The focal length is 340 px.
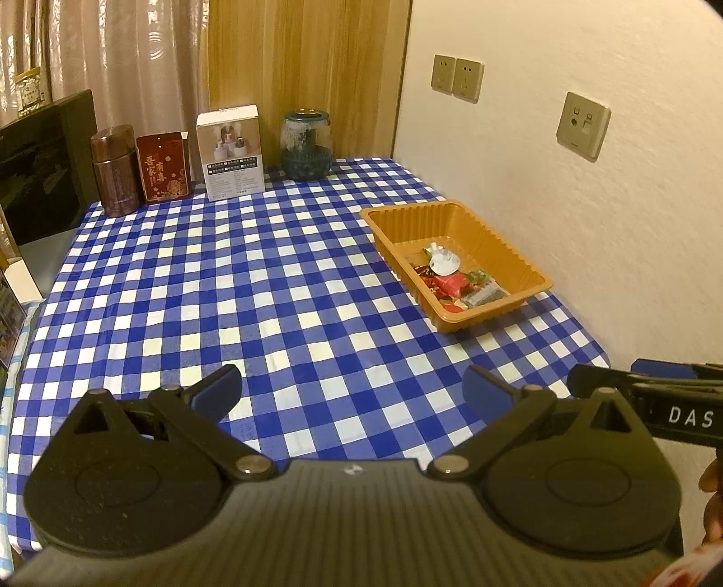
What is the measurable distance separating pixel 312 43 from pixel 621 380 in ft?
2.779

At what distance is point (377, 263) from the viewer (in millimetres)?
548

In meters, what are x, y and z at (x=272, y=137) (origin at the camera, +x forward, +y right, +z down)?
(0.776, -0.202, -0.373)

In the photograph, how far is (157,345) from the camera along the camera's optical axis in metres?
0.386

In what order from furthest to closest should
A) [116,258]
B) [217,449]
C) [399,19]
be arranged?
1. [399,19]
2. [116,258]
3. [217,449]

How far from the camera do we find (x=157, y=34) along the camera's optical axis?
3.203 ft

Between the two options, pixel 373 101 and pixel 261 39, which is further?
pixel 373 101

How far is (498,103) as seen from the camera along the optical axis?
530 mm

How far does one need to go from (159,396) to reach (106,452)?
30 mm

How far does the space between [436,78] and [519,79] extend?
256mm

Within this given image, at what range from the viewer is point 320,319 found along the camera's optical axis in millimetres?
447

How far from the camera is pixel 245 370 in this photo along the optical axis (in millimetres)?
379

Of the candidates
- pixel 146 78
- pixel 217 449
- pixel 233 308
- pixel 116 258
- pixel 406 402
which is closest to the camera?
pixel 217 449

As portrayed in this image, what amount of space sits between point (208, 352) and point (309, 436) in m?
0.169

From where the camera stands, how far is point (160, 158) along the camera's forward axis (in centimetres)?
60.5

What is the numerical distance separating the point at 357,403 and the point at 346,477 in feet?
1.020

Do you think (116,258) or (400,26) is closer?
(116,258)

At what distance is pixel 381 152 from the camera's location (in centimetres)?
92.7

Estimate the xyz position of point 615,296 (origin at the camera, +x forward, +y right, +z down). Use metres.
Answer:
(0.394, 0.397, 0.017)

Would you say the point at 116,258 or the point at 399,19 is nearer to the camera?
the point at 116,258

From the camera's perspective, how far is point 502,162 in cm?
56.6

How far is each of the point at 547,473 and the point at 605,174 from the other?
0.501m

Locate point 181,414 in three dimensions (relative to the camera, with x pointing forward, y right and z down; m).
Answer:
(0.075, -0.044, 0.034)
